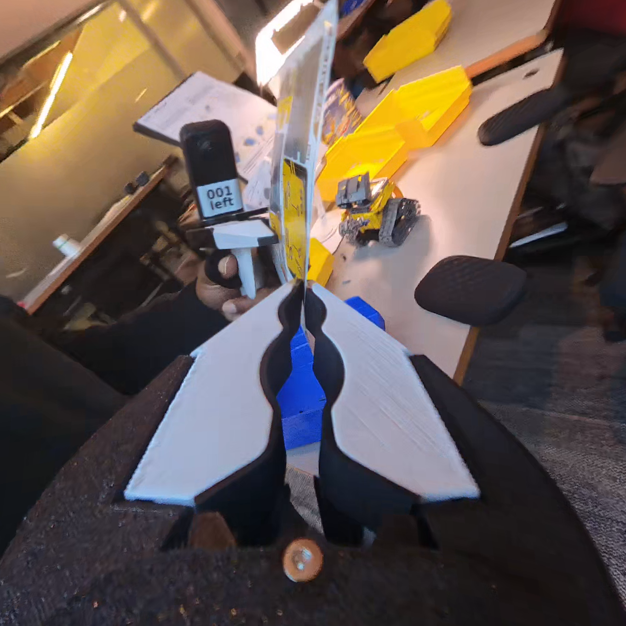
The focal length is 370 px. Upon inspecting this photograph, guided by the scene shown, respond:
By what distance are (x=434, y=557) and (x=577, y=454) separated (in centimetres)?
120.8

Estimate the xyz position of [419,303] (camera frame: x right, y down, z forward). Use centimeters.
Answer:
(19.8, -1.6, 69.6)

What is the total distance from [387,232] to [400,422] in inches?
31.87

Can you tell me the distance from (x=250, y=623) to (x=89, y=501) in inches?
1.37

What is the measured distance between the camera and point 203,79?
1.056m

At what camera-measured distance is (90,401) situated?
343mm

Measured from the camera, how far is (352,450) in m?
0.071

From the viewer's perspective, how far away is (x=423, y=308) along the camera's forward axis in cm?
68.6

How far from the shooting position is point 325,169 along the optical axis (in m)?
1.289

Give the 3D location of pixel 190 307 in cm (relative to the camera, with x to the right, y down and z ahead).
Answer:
(-14.5, -0.5, 43.9)

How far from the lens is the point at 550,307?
131.9cm

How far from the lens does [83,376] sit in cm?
36.0

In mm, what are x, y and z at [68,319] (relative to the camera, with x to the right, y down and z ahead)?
(-1725, 53, 2586)

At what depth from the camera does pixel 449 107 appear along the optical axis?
41.67 inches

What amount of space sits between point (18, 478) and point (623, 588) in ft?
3.677

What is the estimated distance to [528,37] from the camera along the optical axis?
3.382 ft

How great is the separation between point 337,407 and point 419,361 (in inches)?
1.07
